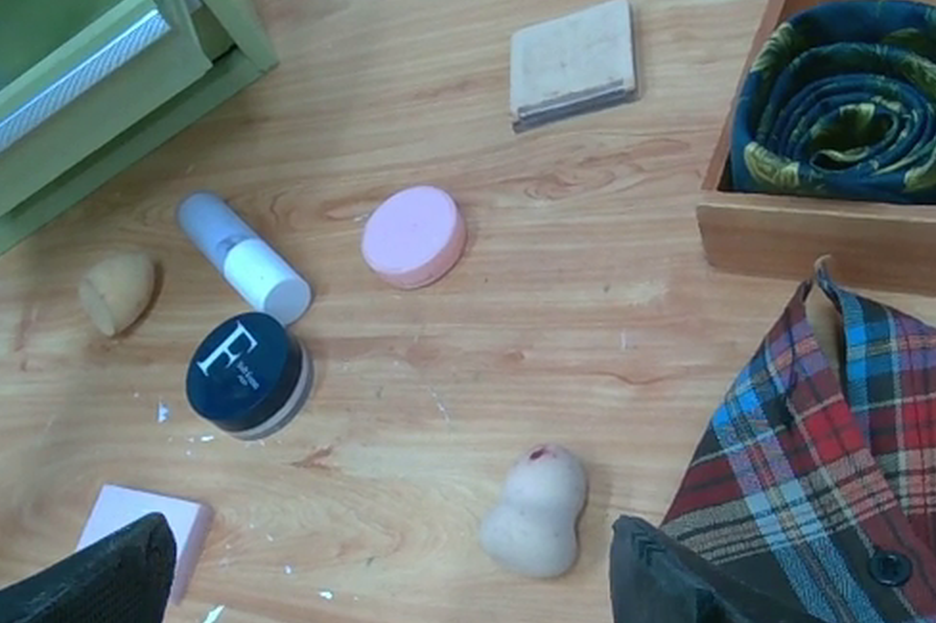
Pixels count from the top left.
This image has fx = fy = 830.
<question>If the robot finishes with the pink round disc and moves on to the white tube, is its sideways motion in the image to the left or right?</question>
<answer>left</answer>
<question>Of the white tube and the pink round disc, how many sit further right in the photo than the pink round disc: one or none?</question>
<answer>none</answer>
